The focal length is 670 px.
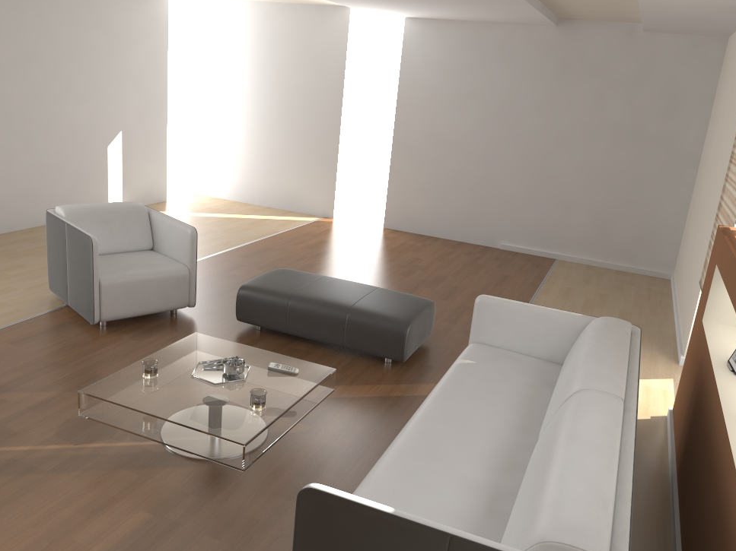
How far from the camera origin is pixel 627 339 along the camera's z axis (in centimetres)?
330

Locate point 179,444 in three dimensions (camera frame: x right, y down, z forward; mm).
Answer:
(-832, 745, 2971)

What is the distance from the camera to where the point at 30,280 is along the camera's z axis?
5.39 m

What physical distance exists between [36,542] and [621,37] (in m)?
6.89

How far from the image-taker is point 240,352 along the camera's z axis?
3690 millimetres

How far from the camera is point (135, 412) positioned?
3.20 metres

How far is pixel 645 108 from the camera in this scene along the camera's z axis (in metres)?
7.11

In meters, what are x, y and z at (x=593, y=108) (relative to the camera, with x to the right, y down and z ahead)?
(2.43, -1.81, 7.30)

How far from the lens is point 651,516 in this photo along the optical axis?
3101 mm

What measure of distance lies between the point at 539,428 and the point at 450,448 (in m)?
0.51

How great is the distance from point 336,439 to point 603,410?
4.81ft

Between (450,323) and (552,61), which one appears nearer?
(450,323)

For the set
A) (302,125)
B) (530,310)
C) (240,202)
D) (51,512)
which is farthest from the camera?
(240,202)

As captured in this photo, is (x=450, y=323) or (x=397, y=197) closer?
(x=450, y=323)

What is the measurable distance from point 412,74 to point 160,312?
449 centimetres

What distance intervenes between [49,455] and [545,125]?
613cm

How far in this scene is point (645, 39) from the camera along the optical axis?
22.8ft

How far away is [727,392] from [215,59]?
25.7ft

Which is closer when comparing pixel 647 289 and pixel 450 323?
pixel 450 323

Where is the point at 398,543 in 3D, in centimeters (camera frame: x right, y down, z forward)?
(8, 74, 186)

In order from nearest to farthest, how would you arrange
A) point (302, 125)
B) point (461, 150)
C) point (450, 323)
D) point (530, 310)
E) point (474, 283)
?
1. point (530, 310)
2. point (450, 323)
3. point (474, 283)
4. point (461, 150)
5. point (302, 125)

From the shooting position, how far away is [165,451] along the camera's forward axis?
323 centimetres

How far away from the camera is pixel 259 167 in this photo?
29.6 ft
